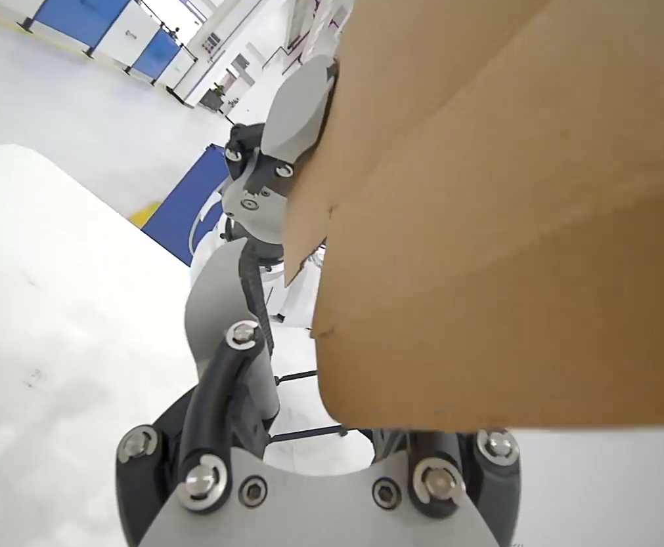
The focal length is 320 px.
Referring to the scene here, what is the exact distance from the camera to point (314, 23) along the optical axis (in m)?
5.901

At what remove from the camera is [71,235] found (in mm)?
462

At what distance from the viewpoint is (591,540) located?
24.2 cm

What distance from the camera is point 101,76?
146.51 inches

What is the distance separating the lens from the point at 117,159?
8.190 ft

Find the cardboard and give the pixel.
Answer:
[532, 182]

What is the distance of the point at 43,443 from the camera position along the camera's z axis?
0.250 m

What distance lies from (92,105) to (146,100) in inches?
75.40

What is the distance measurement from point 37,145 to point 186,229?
134.9 cm

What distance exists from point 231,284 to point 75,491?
0.291 meters

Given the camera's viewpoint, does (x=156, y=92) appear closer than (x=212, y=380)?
No

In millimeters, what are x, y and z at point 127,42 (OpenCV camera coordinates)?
(-3063, -3474, 4359)

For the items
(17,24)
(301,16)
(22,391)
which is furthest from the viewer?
(301,16)

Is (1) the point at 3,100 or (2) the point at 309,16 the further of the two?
(2) the point at 309,16

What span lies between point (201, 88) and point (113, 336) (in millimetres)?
6547

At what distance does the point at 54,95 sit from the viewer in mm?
2383

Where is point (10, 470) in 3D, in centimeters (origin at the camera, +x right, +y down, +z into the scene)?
(-25.6, 15.7, 21.7)

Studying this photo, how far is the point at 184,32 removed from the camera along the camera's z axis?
5065 mm
